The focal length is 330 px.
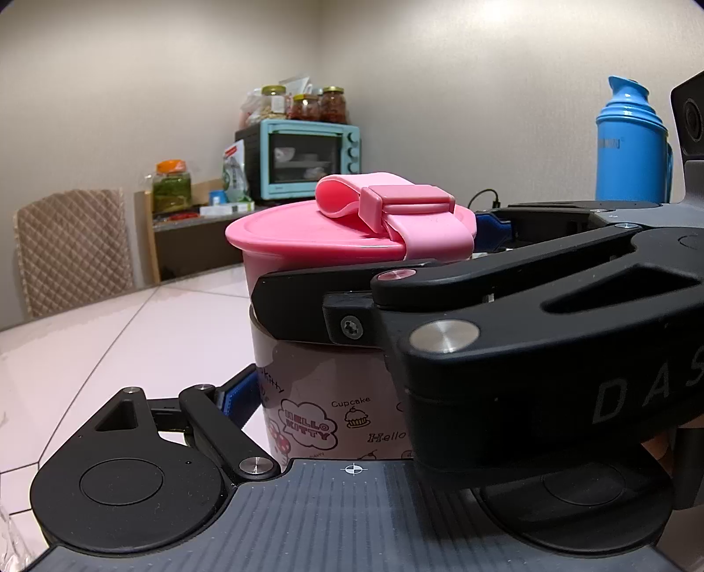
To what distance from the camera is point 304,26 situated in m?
1.209

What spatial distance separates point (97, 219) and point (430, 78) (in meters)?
1.232

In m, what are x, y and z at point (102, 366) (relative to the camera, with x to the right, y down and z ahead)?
(-0.244, 0.074, 0.245)

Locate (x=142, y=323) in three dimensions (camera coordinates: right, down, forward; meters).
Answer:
(-0.257, 0.041, 0.342)

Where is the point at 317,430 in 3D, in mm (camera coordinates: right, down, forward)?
(-12, 46, 102)

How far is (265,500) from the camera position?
0.048m

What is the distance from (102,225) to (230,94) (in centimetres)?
72.7

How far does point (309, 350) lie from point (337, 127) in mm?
1241

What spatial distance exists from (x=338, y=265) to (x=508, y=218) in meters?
0.090

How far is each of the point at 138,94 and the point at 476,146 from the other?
1226mm

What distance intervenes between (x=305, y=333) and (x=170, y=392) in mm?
203

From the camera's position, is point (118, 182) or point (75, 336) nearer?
point (75, 336)

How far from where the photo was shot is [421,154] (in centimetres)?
109.6

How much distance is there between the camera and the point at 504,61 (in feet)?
2.539

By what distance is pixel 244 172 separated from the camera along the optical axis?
104.5 centimetres

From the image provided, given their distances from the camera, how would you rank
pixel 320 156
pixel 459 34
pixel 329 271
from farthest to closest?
pixel 320 156
pixel 459 34
pixel 329 271

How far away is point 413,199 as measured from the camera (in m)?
0.103

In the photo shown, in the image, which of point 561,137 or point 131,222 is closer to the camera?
point 561,137

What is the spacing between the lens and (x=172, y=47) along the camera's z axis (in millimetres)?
874

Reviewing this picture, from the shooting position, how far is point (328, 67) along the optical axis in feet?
4.231

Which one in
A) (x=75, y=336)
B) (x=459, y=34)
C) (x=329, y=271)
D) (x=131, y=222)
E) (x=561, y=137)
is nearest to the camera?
(x=329, y=271)

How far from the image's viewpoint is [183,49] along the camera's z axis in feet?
2.981

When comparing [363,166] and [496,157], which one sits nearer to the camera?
[496,157]
